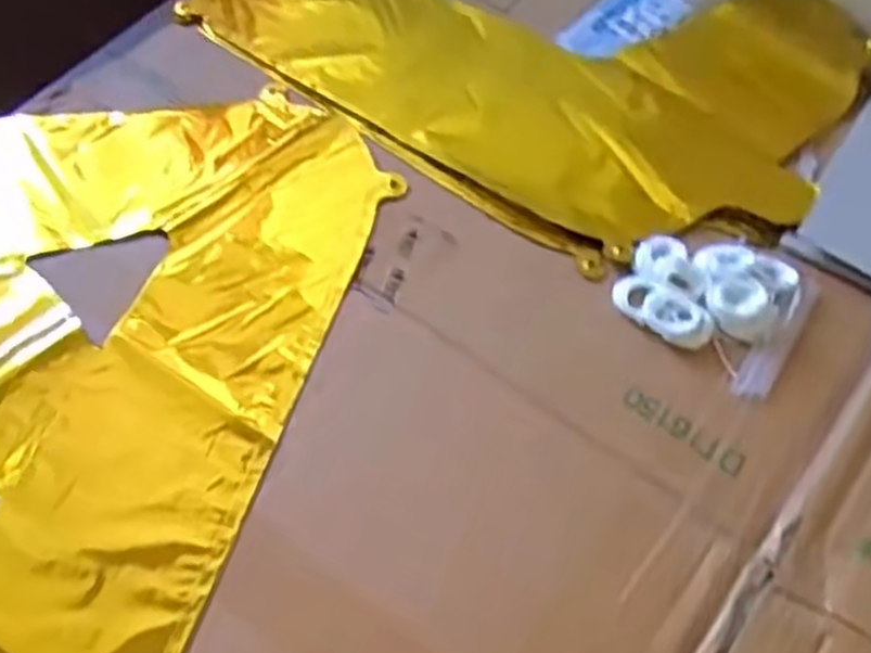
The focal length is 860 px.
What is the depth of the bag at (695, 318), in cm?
44.7
